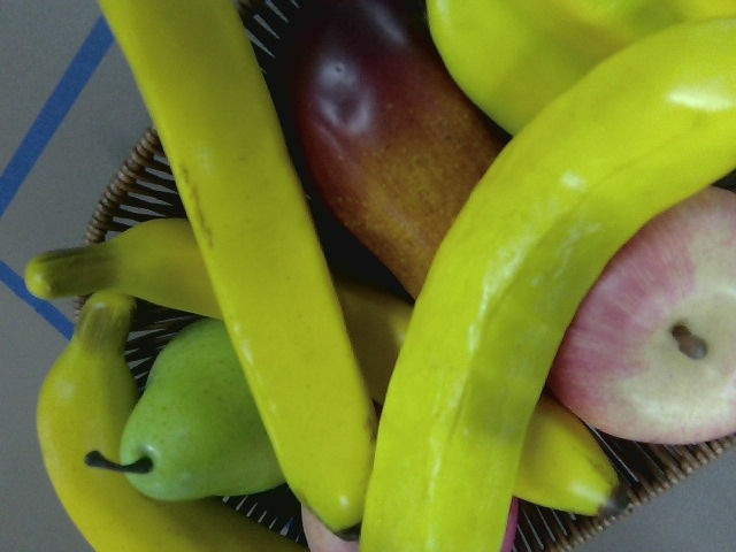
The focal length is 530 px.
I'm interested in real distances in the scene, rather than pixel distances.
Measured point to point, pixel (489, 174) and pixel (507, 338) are 1.7 in apart.
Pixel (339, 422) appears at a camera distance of 6.3 in.
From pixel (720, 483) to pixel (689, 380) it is 5.5 in.
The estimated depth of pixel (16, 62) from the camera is 9.2 in.
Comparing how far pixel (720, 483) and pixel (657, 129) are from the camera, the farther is pixel (720, 483).
